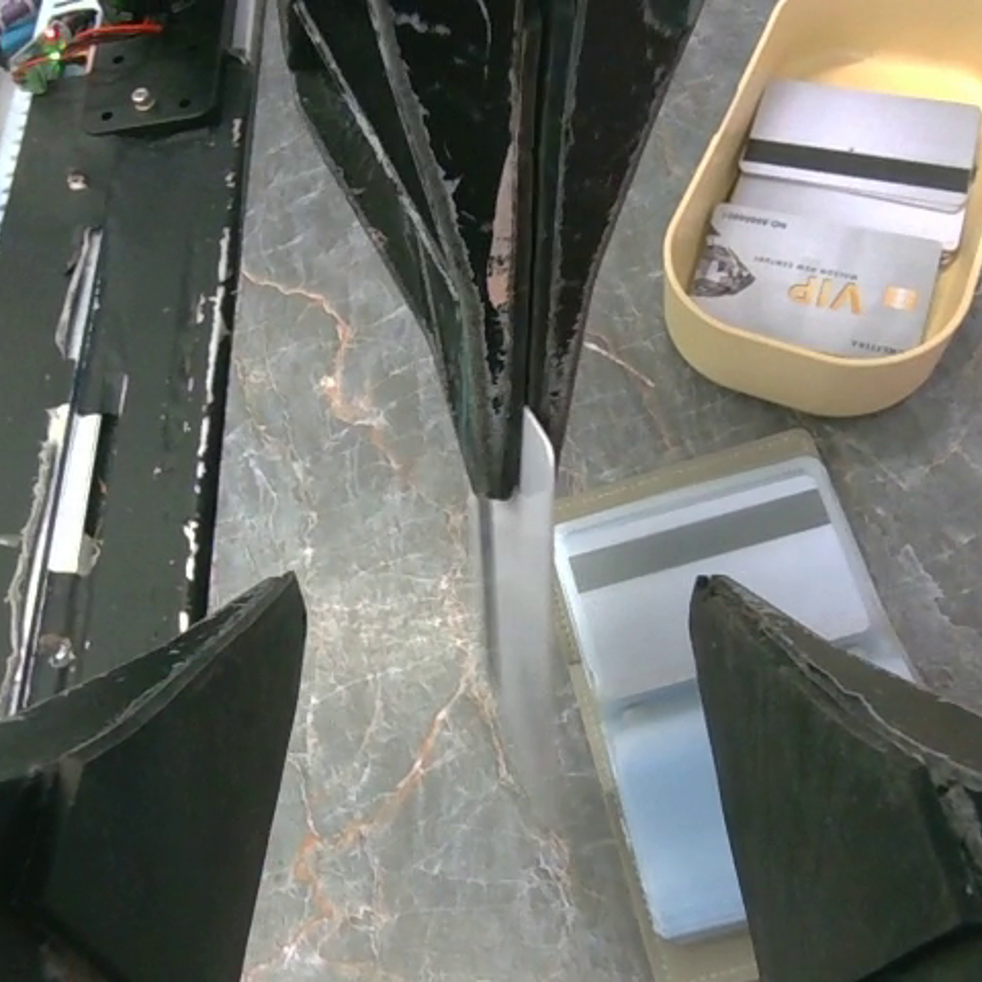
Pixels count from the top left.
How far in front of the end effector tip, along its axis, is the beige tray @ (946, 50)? 29.2 centimeters.
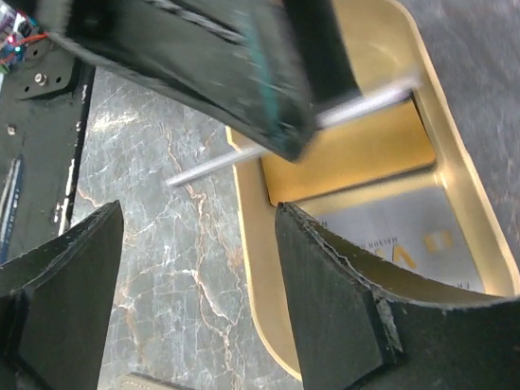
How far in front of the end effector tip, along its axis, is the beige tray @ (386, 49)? 11.4 centimeters.
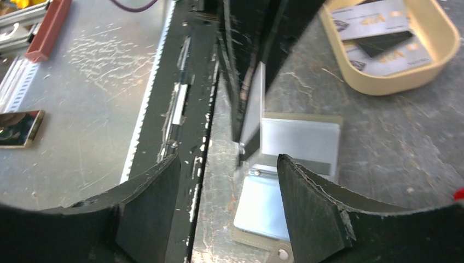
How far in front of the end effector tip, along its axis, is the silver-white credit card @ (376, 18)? 21.8 centimeters.
